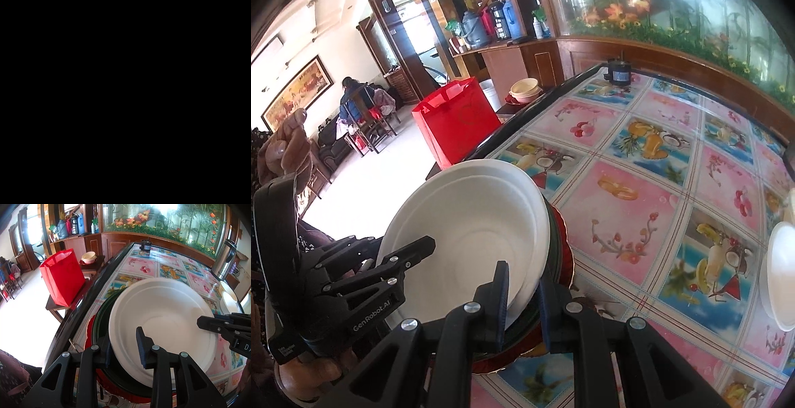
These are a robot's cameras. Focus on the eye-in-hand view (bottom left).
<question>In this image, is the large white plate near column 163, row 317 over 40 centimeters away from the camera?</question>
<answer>No.</answer>
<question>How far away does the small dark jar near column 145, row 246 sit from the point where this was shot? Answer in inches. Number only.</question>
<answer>18.0</answer>
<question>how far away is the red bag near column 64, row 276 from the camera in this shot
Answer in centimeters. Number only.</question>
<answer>43.0</answer>
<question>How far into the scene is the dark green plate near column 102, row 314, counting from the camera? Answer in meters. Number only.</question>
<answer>0.136</answer>
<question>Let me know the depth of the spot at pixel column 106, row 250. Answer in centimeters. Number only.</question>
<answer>126.3</answer>
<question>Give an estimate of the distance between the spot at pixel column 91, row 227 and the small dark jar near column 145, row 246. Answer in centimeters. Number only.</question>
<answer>113.4</answer>
